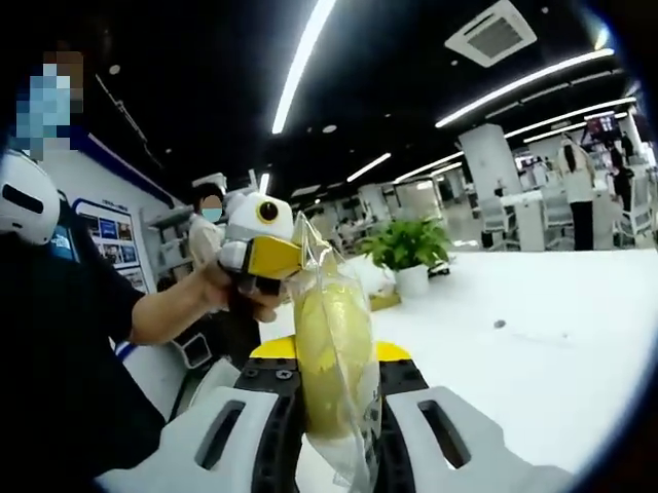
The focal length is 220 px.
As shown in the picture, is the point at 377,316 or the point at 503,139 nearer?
the point at 377,316

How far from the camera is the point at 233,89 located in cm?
176.3

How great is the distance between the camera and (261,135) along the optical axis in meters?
2.906

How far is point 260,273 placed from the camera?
0.136m

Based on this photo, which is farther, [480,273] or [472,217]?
[472,217]

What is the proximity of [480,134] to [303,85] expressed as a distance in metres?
4.588

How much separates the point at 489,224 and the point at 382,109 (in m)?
2.522

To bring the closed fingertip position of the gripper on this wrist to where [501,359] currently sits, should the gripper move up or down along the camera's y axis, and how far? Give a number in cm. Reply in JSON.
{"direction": "down", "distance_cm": 19.9}

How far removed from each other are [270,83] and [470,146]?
4.976 m

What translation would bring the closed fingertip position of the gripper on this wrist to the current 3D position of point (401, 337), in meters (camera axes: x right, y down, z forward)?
(0.199, 0.227, 0.456)

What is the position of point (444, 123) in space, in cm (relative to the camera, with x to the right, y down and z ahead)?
(221.5, -233.2, 335.6)

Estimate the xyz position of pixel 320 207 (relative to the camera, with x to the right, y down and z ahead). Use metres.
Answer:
(-0.275, -0.902, 5.518)

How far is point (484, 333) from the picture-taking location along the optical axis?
428 millimetres

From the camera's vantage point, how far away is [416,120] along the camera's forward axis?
11.859 feet

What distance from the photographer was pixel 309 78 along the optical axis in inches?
79.46

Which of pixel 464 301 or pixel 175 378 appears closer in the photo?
pixel 464 301

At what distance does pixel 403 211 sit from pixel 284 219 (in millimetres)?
5577

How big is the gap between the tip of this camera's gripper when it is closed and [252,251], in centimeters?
8.2

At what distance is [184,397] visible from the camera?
134.6cm

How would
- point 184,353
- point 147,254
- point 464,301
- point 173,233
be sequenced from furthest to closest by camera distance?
point 173,233
point 147,254
point 184,353
point 464,301

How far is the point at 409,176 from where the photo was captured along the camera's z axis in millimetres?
5334

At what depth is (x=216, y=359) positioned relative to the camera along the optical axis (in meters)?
1.518

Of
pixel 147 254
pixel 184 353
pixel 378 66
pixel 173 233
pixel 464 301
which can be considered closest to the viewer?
pixel 464 301

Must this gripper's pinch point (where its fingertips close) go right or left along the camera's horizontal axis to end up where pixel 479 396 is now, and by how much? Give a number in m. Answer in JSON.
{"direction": "right", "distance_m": 0.267}

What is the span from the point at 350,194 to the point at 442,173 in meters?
2.621

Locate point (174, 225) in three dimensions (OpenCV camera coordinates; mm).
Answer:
(-2109, -239, 2372)

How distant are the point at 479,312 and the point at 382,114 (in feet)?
12.090
